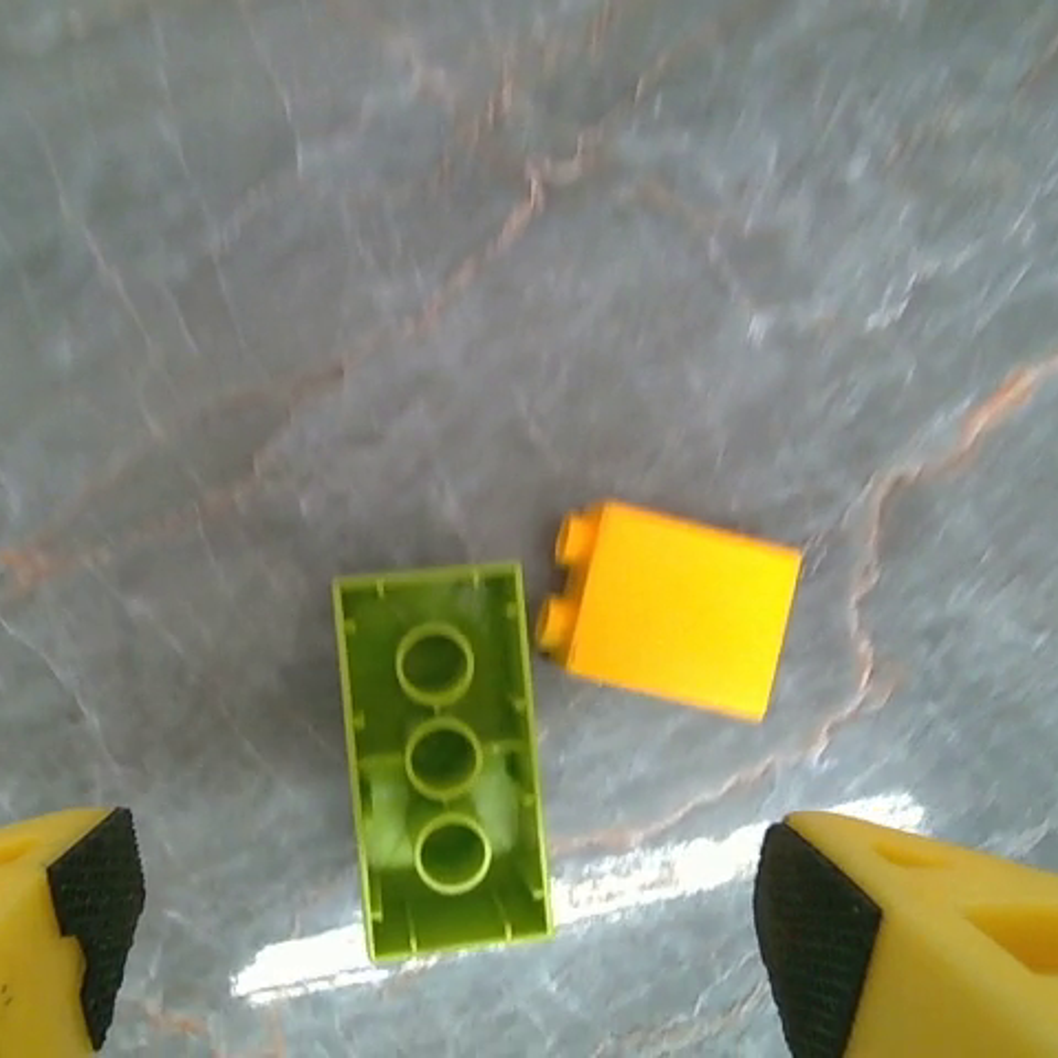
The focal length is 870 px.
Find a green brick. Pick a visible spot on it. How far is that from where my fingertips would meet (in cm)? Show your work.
Where the fingertips would meet: pixel (449, 852), depth: about 9.4 cm
Green brick: pixel (433, 640), depth: about 14.7 cm
Ahead = object depth - fingertip depth = 14.7 - 9.4 = 5.3 cm
Right of the fingertips: about -0.2 cm
Down from the fingertips: about -1.6 cm
Total distance = sqrt(ahead^2 + right^2 + down^2) = sqrt(5.3^2 + (-0.2)^2 + (-1.6)^2) = 5.5 cm
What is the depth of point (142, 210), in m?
0.164
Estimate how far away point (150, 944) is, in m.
0.161
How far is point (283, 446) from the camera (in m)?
0.165
